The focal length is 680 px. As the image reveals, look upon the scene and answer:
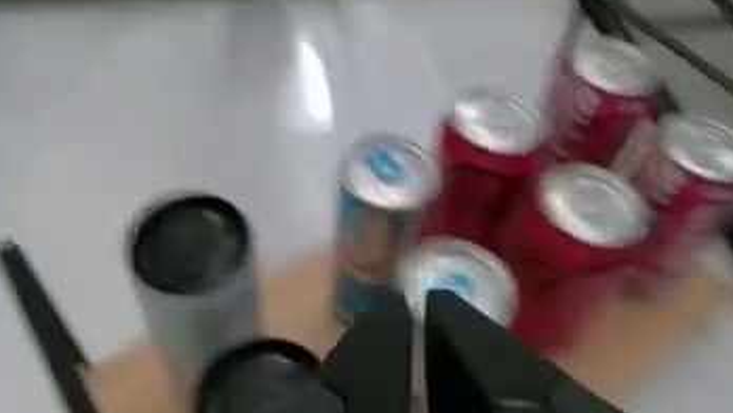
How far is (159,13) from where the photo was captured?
0.71 m

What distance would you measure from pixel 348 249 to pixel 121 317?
7.91 inches

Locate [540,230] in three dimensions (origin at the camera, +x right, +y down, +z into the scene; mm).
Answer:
(93, 13, 373)

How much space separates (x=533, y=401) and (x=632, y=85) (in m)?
0.41

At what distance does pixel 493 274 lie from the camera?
32.3cm

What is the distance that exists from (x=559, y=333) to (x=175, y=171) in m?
0.34

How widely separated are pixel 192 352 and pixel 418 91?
41.8 cm

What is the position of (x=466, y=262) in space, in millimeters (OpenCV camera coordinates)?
(47, 26, 327)

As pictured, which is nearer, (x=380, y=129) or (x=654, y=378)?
(x=654, y=378)

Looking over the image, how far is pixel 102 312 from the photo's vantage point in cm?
49.2

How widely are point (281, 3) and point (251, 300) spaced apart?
0.50 m

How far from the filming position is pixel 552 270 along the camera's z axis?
1.230ft

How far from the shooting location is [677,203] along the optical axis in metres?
0.41

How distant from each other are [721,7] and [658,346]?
2.21m

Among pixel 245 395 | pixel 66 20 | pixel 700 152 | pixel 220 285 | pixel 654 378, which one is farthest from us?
pixel 66 20

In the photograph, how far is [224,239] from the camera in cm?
30.0

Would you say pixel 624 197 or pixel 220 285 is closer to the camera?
pixel 220 285

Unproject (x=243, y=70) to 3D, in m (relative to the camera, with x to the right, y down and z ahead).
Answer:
(-0.120, -0.132, 0.670)

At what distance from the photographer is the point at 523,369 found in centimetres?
8.0

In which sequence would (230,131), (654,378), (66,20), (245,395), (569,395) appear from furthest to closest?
1. (66,20)
2. (230,131)
3. (654,378)
4. (245,395)
5. (569,395)

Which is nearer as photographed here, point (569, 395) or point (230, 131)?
point (569, 395)

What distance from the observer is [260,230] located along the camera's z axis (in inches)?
21.68

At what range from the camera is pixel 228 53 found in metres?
0.68
